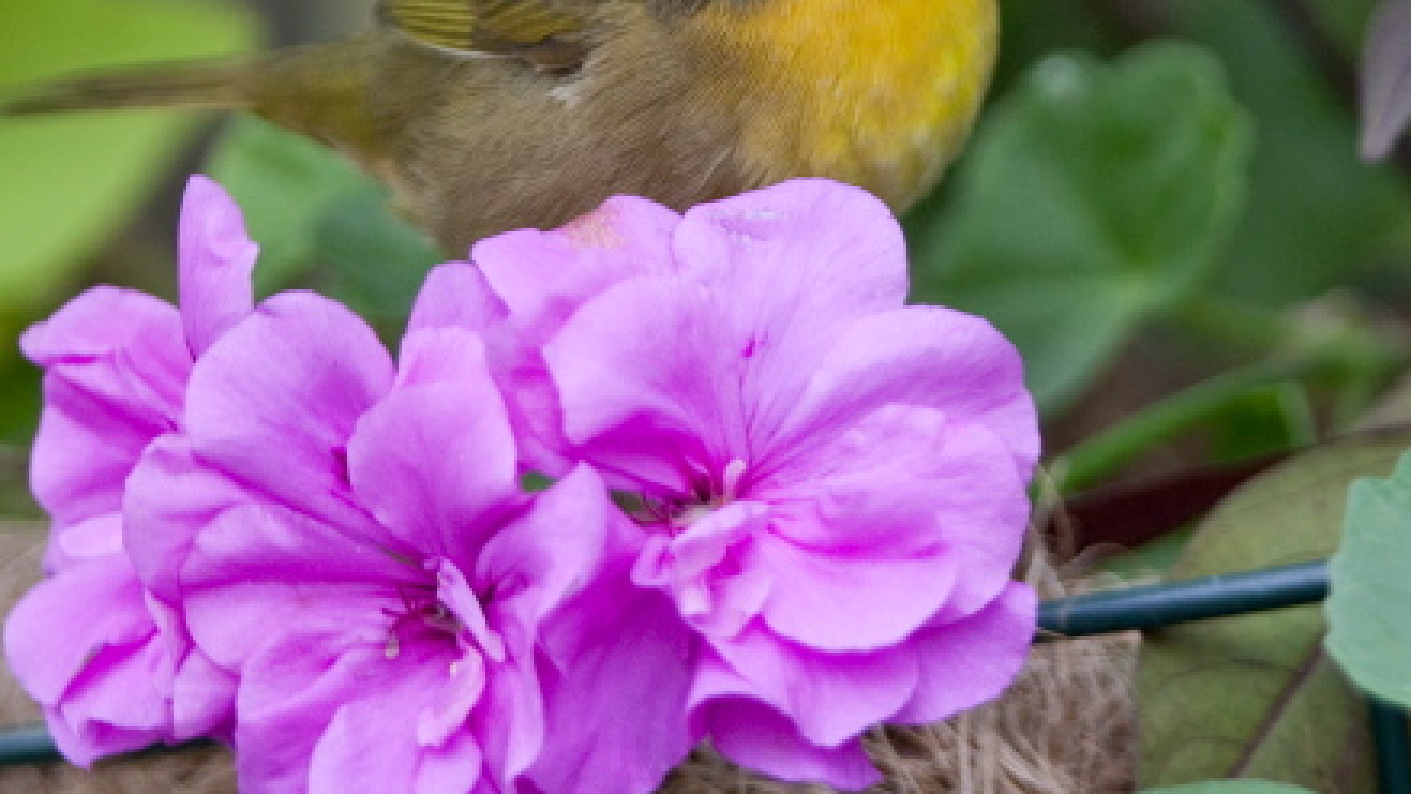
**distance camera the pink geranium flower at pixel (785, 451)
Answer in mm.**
281 mm

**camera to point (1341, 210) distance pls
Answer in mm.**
457 mm

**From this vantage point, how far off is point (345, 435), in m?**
0.282 m

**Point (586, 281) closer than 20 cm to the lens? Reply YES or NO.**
NO

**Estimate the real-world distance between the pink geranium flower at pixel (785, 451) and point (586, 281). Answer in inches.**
0.8 in

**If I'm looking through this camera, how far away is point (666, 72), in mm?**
355 mm

